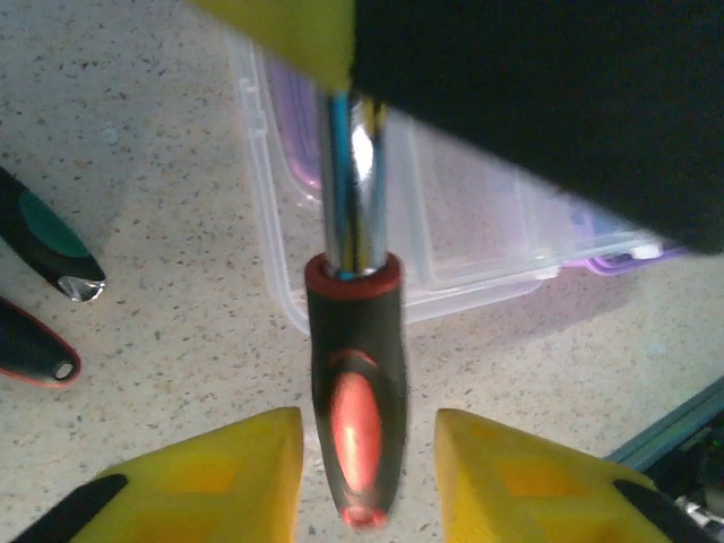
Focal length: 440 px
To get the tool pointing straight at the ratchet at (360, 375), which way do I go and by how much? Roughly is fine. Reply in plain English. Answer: Move 1 millimetre left and 25 millimetres up to align with the ratchet at (360, 375).
